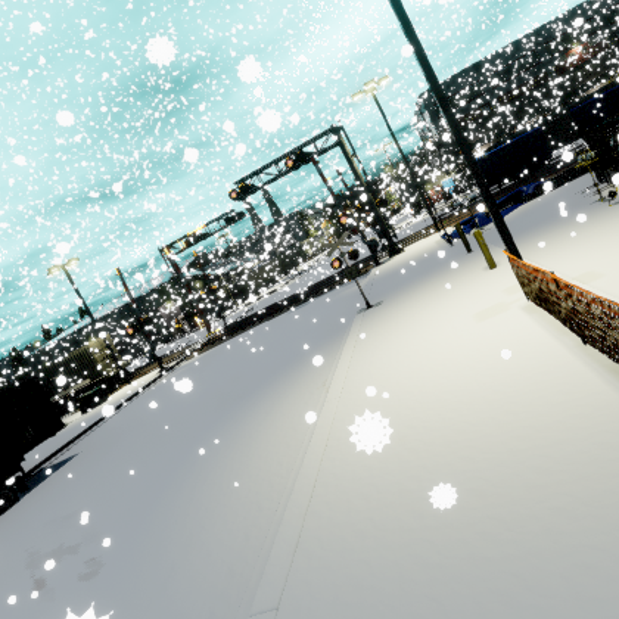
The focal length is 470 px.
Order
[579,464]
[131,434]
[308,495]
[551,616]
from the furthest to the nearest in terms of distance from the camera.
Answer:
[131,434] > [308,495] > [579,464] > [551,616]

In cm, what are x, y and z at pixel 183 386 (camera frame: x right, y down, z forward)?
(-73, 45, 281)

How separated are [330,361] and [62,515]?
7926 millimetres

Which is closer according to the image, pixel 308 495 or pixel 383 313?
pixel 308 495

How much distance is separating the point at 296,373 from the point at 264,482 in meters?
6.18

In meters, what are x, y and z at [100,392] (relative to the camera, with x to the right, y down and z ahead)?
(-13.93, 5.52, 32.23)

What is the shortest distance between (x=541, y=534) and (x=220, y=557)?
14.4 ft

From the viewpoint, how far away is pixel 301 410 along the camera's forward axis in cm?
1075

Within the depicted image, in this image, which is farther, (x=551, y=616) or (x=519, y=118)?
(x=519, y=118)

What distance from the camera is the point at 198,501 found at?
8.78 m

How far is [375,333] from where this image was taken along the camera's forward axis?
12.9 m

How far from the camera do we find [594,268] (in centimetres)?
948

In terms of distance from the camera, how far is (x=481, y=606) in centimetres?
352

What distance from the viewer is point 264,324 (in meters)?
31.2

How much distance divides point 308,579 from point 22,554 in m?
9.37

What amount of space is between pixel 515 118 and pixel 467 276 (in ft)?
199

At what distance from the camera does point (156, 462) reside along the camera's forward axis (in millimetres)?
12717

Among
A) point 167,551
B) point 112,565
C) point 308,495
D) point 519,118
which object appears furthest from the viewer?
point 519,118

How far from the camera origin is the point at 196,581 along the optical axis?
6321mm

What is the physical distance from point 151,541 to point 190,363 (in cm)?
2358

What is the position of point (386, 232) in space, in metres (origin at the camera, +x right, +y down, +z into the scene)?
(4.86, -4.87, 29.13)

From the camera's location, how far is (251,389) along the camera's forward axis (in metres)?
15.2

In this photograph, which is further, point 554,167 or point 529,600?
point 554,167
